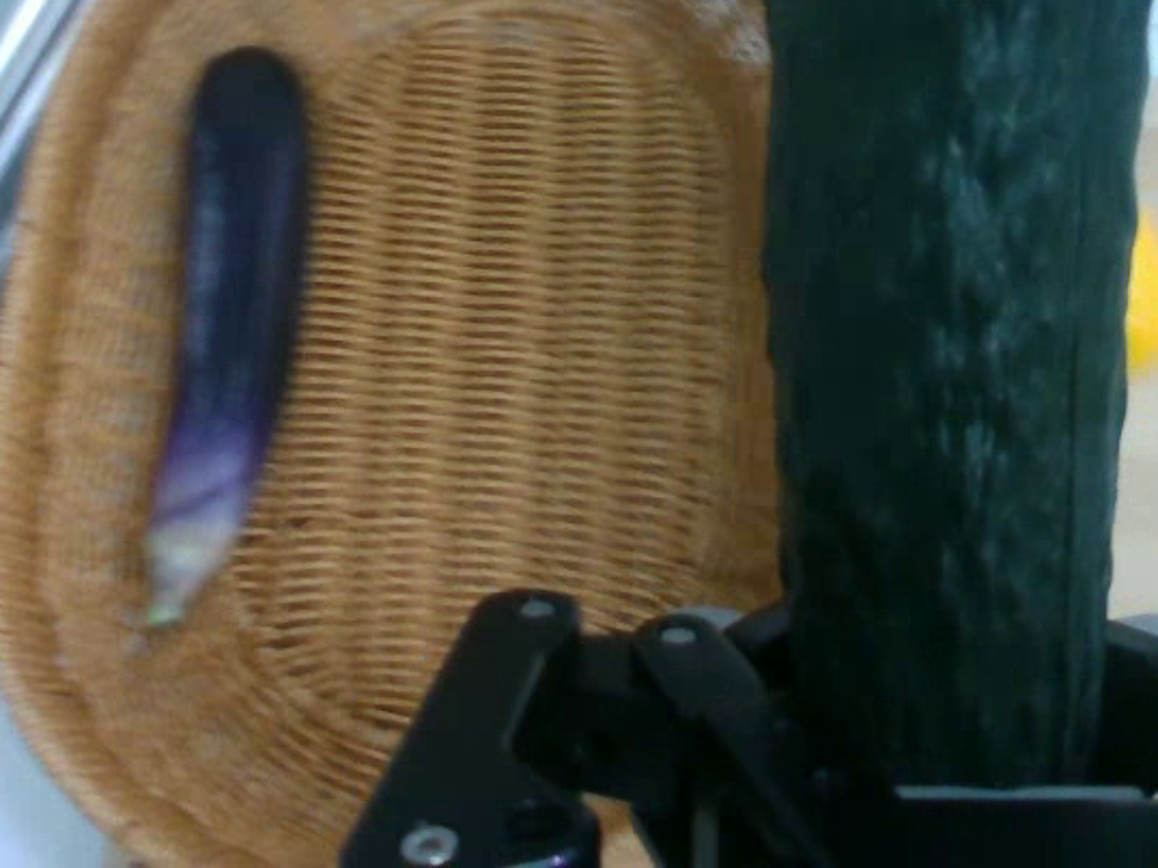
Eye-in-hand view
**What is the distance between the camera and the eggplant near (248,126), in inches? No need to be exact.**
About 17 inches

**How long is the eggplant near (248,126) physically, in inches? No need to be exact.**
About 7 inches

